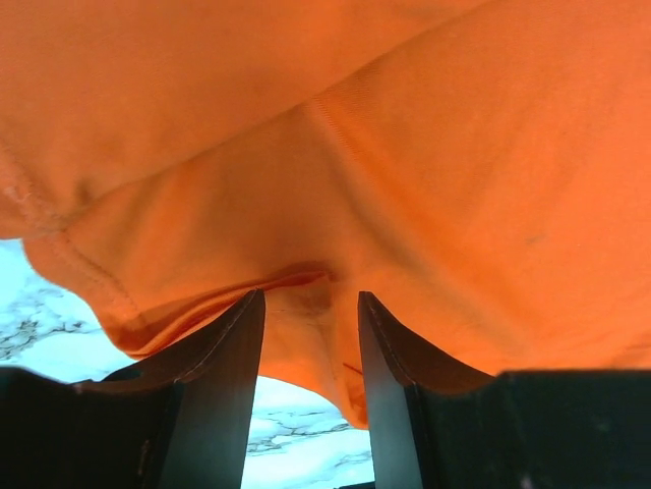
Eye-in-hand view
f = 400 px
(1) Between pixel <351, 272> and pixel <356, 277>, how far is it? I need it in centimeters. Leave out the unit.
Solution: 0.4
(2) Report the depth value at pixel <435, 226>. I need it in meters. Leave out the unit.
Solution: 0.146
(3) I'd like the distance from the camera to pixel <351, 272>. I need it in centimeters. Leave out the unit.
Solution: 16.1
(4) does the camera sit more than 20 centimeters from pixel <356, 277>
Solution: No.
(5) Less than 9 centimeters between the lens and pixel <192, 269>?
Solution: No.
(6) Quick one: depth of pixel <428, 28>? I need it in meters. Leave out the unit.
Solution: 0.104
